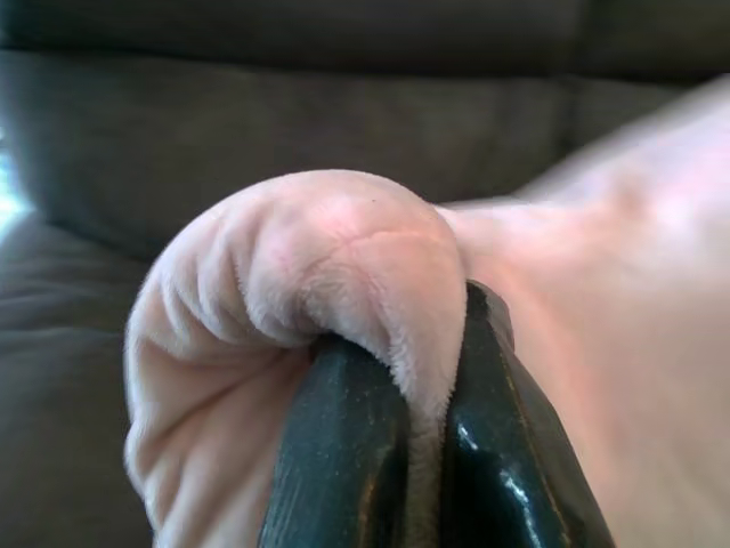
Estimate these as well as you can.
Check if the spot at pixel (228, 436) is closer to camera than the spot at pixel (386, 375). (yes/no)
no

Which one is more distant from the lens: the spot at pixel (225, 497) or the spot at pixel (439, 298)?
the spot at pixel (225, 497)

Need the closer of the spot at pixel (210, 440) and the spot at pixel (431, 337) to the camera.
the spot at pixel (431, 337)

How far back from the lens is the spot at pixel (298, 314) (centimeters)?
6.8 centimetres

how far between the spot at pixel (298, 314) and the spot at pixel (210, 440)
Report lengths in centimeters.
5.4 centimetres

